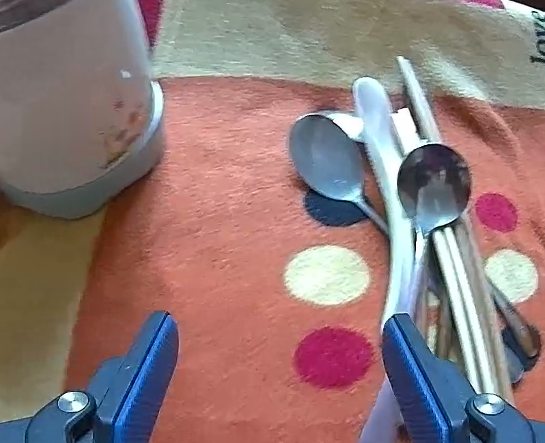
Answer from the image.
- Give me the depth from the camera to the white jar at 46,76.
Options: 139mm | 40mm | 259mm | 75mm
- 139mm
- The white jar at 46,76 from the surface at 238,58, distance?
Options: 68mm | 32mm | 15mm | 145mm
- 145mm
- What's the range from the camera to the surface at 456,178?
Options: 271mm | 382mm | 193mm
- 193mm
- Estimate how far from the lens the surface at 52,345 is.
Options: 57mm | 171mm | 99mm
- 171mm
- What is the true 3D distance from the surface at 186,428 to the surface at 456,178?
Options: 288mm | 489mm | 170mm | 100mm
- 170mm
